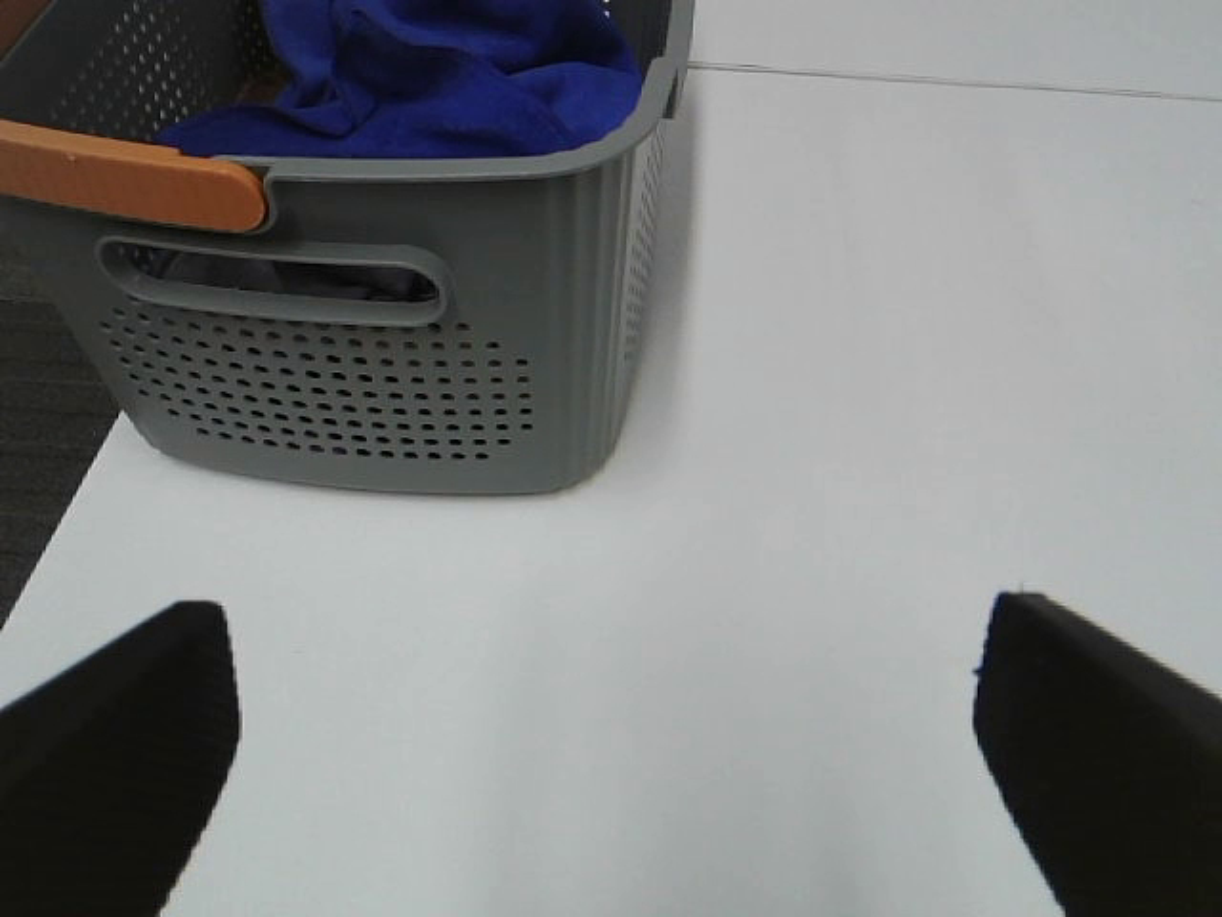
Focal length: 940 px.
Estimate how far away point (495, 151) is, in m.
0.47
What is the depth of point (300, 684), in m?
0.38
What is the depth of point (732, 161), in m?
0.61
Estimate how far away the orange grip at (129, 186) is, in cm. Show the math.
Real span ≈ 2.5 cm
Edges: (124, 219), (137, 143)
Span in pixels = √((137 - 124)² + (219 - 143)²) = 77 px
Distance from the camera = focal length × real span / span in pixels = 940 × 2.5 / 77 = 30.5 cm
